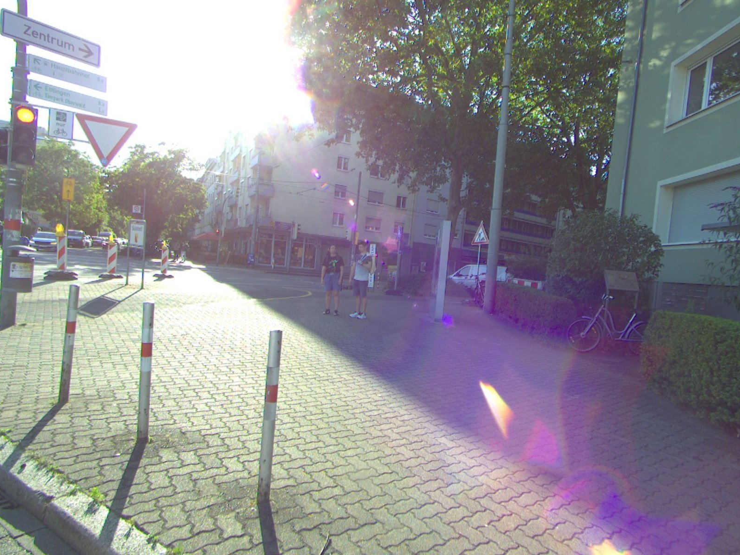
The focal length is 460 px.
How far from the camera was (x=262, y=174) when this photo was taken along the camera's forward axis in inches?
1829

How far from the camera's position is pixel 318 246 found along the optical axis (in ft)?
151

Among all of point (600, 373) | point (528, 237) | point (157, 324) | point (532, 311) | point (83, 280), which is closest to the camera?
point (600, 373)

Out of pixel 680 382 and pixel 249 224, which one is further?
pixel 249 224

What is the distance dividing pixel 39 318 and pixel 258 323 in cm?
344

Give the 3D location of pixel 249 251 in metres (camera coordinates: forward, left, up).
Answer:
(46.51, 11.97, 2.51)

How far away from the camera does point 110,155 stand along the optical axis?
7390mm

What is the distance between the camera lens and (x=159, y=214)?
44.0m

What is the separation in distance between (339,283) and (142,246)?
19.7 ft

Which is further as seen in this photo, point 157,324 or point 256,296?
point 256,296

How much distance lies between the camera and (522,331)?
10.7 meters

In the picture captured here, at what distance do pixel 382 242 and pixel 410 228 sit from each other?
143 inches

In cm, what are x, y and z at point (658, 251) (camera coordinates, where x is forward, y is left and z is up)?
(890, -585, 51)

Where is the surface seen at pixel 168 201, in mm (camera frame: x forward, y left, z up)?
(41695, 17699, 6452)

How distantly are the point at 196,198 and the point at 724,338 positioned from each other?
4299 cm

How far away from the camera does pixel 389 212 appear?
161 ft

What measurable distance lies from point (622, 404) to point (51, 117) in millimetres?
8715

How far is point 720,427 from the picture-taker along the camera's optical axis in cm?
447

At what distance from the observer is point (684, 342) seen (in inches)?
193

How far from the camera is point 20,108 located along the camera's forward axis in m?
6.86

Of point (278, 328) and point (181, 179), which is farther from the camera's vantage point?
point (181, 179)

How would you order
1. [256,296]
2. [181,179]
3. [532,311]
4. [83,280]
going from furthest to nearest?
1. [181,179]
2. [83,280]
3. [256,296]
4. [532,311]

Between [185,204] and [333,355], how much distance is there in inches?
1551
